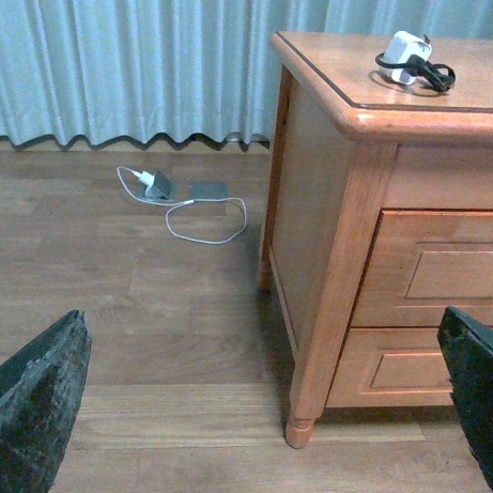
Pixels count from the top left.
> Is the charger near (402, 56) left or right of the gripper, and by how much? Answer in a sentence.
Measured sideways from the fingers, the position of the charger near (402, 56) is 0.156 m right.
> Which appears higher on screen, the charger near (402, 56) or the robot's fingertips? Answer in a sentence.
In the photo, the charger near (402, 56) appears higher than the robot's fingertips.
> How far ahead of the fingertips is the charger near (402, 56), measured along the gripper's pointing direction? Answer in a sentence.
Along where the gripper points, the separation between its tips and the charger near (402, 56) is 0.332 m.
